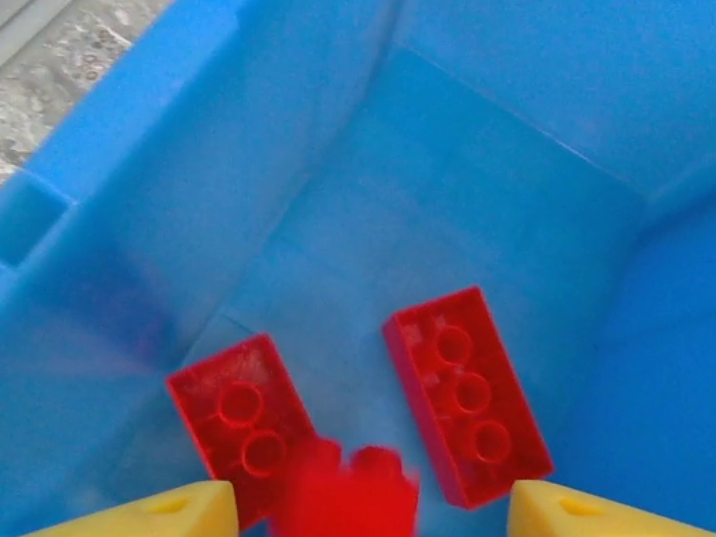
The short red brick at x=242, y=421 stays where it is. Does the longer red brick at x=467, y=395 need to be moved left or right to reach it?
left
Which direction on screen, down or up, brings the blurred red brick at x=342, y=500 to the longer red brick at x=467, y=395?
up
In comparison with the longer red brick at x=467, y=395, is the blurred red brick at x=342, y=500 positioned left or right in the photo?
left
